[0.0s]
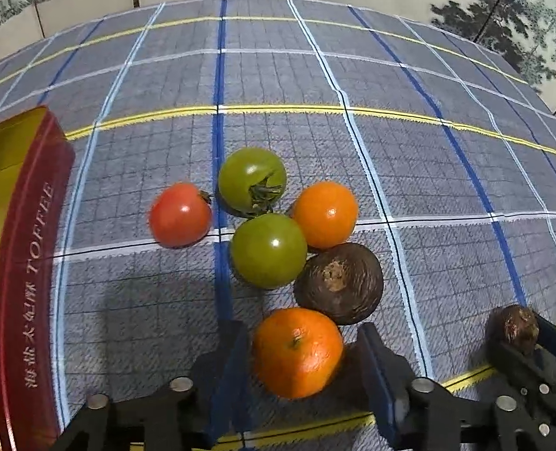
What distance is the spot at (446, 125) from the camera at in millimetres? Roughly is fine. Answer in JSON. {"result_mm": 243}
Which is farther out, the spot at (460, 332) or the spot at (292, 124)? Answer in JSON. {"result": "spot at (292, 124)"}
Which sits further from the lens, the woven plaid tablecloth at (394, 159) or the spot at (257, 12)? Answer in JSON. {"result": "spot at (257, 12)"}
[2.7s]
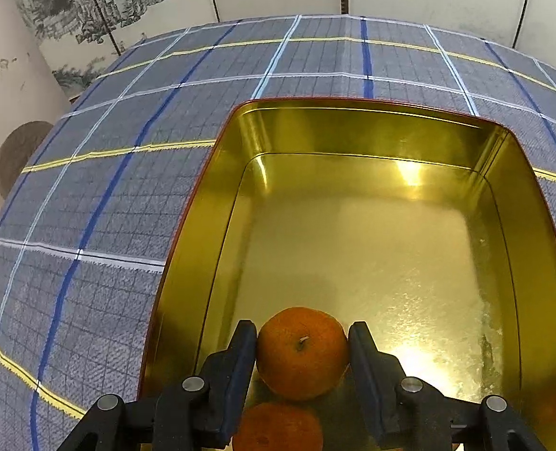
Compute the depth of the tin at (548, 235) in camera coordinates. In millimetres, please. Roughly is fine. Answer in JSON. {"result_mm": 97}
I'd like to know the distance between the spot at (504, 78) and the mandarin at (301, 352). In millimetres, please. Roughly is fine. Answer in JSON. {"result_mm": 394}
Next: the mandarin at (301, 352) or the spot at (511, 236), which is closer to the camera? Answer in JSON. {"result": "mandarin at (301, 352)"}
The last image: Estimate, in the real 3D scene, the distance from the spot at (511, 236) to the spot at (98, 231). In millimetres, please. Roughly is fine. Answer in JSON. {"result_mm": 287}
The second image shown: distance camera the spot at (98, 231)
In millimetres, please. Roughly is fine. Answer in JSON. {"result_mm": 198}
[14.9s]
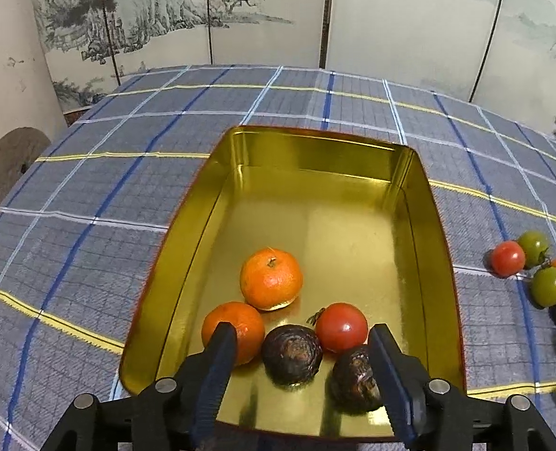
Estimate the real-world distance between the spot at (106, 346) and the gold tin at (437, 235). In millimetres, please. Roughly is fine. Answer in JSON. {"result_mm": 247}
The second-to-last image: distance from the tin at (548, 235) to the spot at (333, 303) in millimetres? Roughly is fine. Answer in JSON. {"result_mm": 119}
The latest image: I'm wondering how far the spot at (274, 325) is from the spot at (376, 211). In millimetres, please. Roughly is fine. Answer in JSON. {"result_mm": 139}
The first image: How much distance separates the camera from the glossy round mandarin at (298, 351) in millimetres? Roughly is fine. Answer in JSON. {"result_mm": 105}
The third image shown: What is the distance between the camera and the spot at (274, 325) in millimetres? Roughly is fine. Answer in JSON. {"result_mm": 183}
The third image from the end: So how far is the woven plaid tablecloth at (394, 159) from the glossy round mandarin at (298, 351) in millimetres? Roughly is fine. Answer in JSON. {"result_mm": 165}
